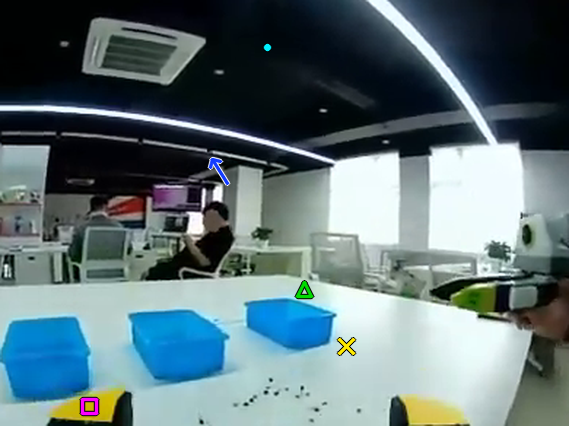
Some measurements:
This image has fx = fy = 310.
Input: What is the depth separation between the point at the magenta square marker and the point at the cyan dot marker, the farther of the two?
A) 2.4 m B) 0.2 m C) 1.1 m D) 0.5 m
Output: A
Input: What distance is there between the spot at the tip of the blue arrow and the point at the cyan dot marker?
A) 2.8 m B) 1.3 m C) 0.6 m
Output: A
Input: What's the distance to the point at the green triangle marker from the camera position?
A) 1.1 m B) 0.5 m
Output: A
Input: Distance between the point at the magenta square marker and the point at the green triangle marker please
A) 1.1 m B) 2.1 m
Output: A
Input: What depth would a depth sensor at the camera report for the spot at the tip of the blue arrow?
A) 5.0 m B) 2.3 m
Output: A
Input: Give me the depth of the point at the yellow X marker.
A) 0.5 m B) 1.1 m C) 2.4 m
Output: A
